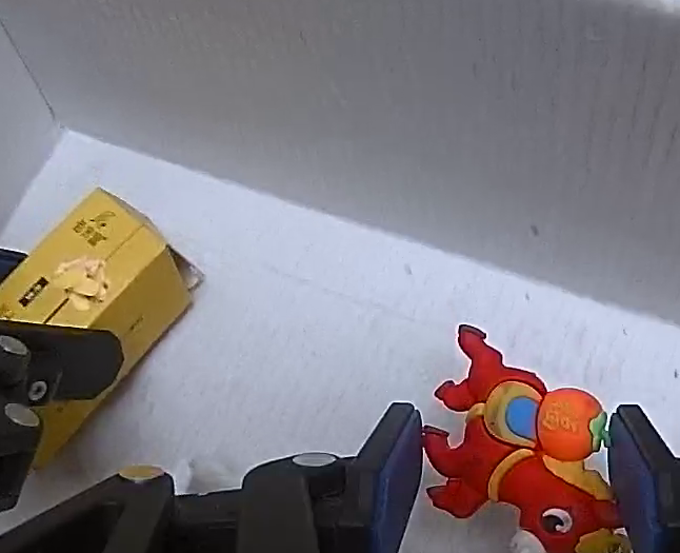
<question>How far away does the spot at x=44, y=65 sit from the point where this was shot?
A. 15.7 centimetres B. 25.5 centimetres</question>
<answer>B</answer>
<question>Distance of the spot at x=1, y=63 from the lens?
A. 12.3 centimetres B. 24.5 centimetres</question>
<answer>B</answer>
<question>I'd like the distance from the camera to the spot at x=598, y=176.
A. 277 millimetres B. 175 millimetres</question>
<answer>B</answer>
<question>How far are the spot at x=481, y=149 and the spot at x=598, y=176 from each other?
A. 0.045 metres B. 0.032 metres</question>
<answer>B</answer>
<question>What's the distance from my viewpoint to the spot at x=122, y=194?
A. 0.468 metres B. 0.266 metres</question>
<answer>B</answer>
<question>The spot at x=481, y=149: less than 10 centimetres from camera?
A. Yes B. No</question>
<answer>B</answer>
